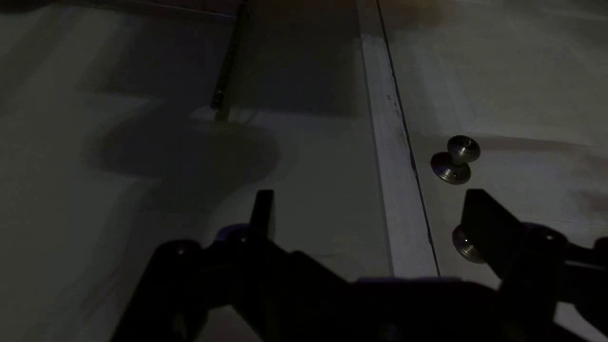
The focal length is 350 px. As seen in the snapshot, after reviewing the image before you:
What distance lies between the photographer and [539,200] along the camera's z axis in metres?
0.54

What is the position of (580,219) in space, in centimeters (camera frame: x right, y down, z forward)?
(40.8, 7.0, 51.9)

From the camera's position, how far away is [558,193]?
0.55 m

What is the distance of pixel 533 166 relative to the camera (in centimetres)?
57.6

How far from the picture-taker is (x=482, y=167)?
0.57m

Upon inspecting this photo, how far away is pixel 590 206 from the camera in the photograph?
53.4cm

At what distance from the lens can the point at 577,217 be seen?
1.710 feet

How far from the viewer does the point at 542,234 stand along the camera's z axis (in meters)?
0.12

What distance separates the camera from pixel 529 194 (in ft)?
1.78

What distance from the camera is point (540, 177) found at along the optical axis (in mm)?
563
